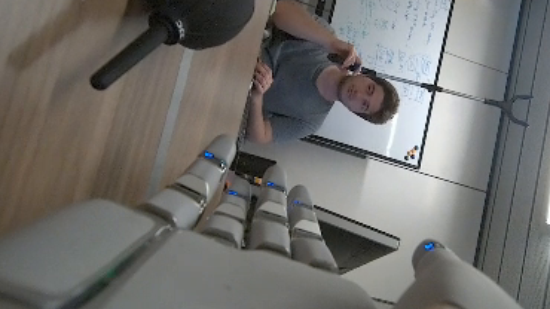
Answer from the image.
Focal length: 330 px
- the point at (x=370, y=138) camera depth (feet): 7
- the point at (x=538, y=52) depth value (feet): 6
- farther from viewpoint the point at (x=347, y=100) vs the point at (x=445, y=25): point at (x=445, y=25)
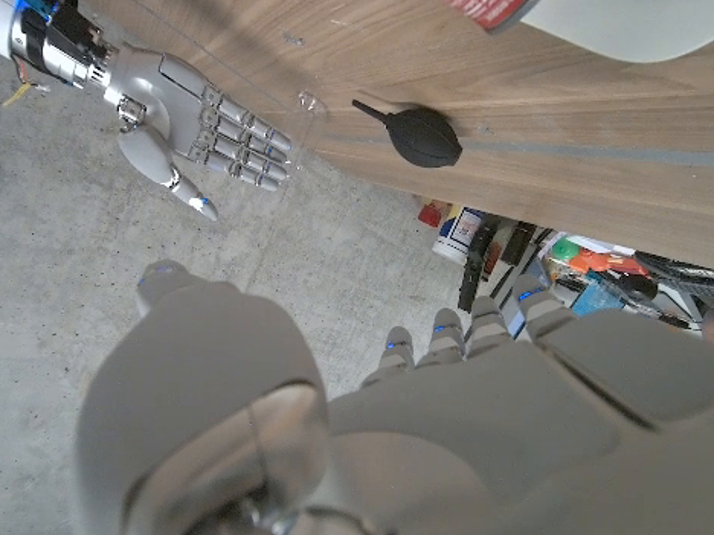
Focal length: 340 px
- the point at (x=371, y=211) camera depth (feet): 4
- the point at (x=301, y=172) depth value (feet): 3
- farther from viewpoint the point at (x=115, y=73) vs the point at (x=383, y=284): point at (x=383, y=284)
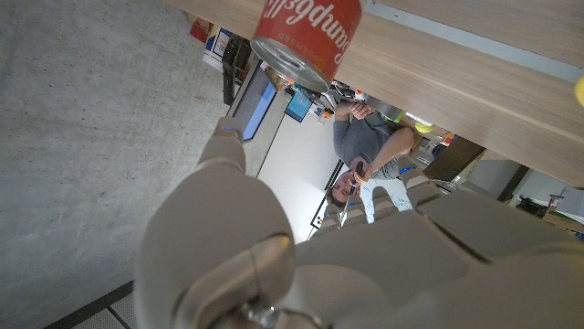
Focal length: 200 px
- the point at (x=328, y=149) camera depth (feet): 7
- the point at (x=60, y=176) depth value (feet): 3
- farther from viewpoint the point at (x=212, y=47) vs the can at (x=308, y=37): point at (x=212, y=47)
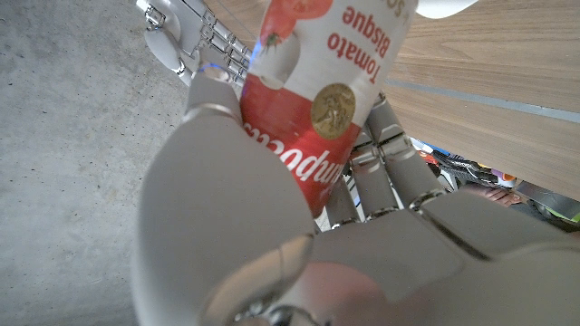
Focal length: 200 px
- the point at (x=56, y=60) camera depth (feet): 2
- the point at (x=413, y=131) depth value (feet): 2
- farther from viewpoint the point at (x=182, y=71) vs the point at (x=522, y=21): point at (x=182, y=71)
